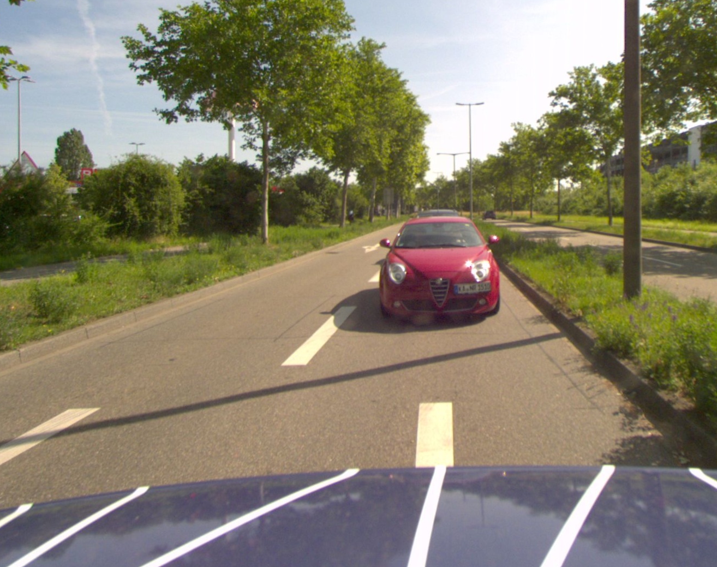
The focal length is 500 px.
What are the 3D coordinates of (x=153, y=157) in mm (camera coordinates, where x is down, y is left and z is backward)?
(-5611, 8722, -23089)

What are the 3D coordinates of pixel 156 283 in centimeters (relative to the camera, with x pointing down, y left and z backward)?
(-8, 401, -1121)

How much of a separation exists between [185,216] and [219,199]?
264 centimetres

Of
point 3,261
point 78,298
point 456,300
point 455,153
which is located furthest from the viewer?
point 455,153

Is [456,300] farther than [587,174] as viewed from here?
No

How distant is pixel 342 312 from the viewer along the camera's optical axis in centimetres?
860

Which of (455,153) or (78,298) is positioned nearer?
(78,298)

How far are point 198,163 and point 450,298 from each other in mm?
29378

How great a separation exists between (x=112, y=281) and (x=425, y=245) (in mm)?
6706

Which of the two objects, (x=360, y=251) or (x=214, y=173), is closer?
(x=360, y=251)

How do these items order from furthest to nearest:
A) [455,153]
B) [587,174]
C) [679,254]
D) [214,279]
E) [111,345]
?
[455,153] > [587,174] > [679,254] > [214,279] > [111,345]

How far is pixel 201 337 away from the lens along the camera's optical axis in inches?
296

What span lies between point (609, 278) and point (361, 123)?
2168 cm

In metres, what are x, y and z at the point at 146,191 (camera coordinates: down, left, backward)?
(-4.20, 9.12, -23.63)

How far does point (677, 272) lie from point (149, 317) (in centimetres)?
1206

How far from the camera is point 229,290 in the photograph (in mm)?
11300

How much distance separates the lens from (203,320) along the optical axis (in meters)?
8.65

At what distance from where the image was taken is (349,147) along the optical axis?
28429 mm

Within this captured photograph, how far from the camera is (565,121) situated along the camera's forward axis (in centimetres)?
3092

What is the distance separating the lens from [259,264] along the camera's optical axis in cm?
1493

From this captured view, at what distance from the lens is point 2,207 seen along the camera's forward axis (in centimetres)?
1796

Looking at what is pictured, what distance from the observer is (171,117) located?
17135mm

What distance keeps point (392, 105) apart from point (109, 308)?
2537 centimetres
